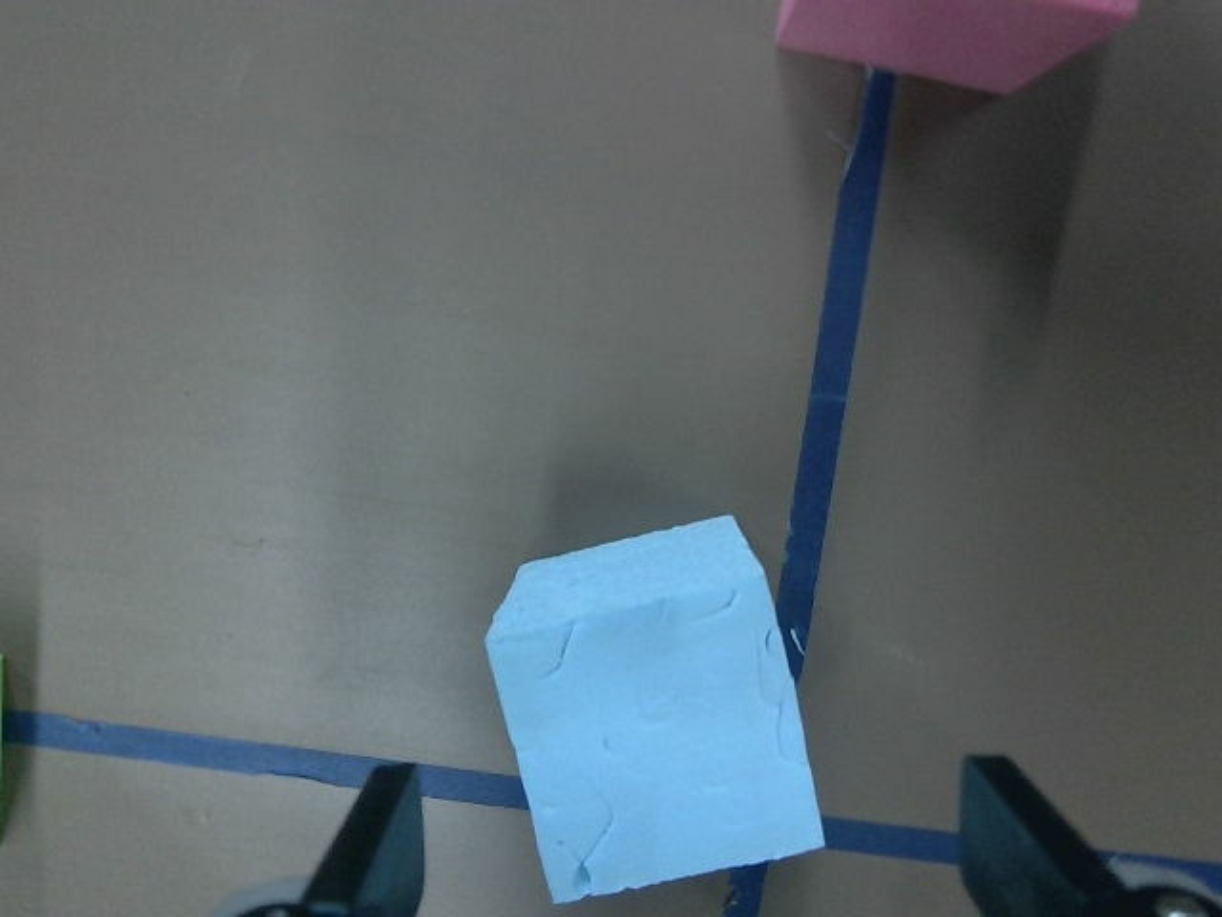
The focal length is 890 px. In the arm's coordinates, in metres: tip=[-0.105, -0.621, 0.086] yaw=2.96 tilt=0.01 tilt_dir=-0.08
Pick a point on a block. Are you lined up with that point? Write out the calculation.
Block: pixel (646, 692)
Where the gripper would land: (678, 727)
Error right in the image: about -0.007 m
Error up in the image: about 0.008 m
Image right, in the arm's axes = (cos(yaw), sin(yaw)) = (cos(2.96), sin(2.96)) = (-0.984, 0.181)
Image up, in the arm's axes = (-sin(yaw), cos(yaw)) = (-0.181, -0.984)
Move = error right * image right + error up * image up = -0.007 * (-0.984, 0.181) + 0.008 * (-0.181, -0.984) = (0.005, -0.009) m
New position = tip + move = (-0.105, -0.621) + (0.005, -0.009) = (-0.100, -0.630) m
Length of the move = sqrt(0.005^2 + (-0.009)^2) = 0.010 m
Lined up (within 0.02 m)? 0.010 < 0.02, so yes
